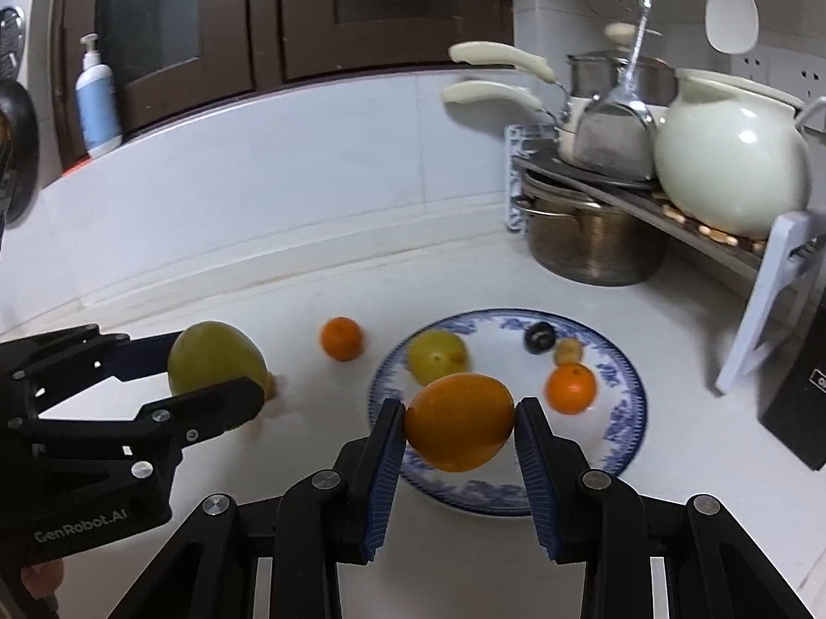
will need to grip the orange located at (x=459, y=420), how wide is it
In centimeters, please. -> 3.4 cm
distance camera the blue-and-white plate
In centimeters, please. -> 25.2 cm
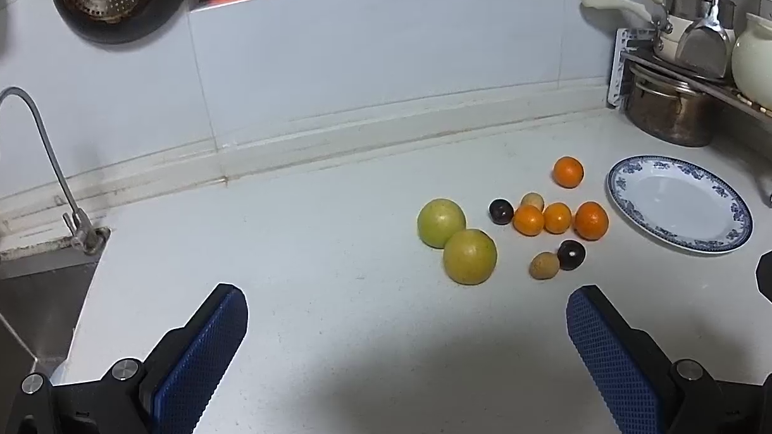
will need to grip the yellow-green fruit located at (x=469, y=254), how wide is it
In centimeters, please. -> 4.6 cm
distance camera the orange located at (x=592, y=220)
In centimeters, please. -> 36.6 cm
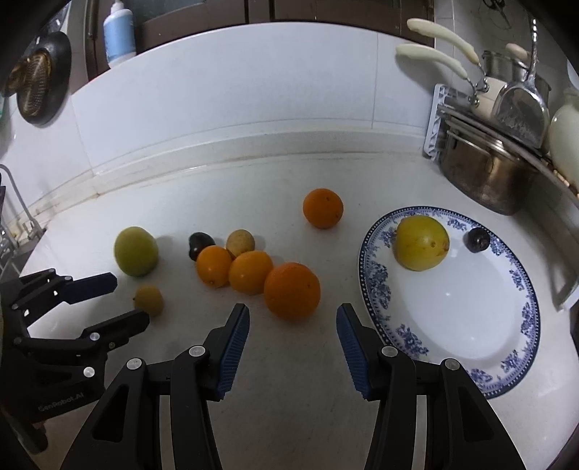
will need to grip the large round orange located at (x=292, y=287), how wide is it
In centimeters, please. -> 3.7 cm
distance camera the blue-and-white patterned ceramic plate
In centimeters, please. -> 14.5 cm
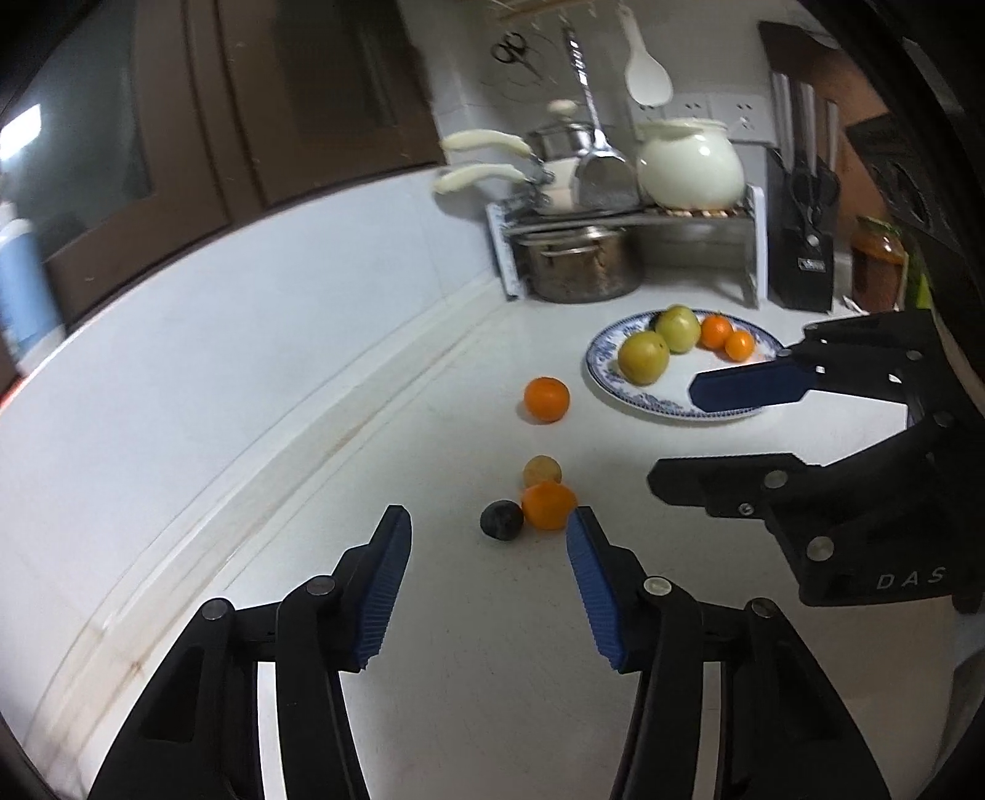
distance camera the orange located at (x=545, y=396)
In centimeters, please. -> 30.9 cm
